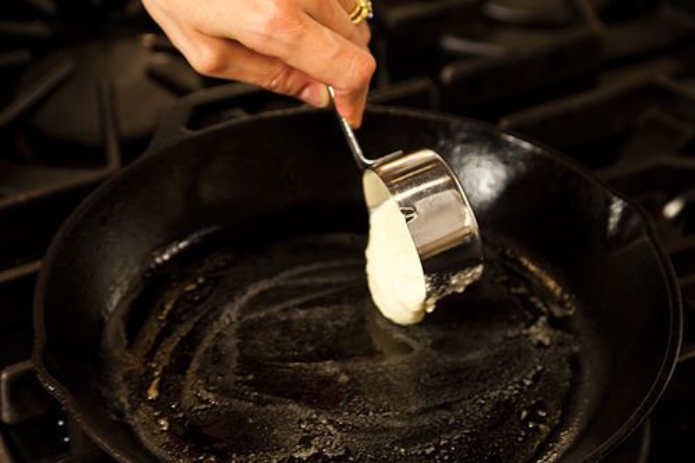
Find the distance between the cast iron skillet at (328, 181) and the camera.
Around 0.710 m

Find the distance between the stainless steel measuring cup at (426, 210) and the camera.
Around 0.608 m

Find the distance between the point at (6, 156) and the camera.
Around 0.711 m

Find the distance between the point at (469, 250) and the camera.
Around 0.617 m

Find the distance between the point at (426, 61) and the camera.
Around 0.786 m

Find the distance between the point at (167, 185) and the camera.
Around 0.679 m

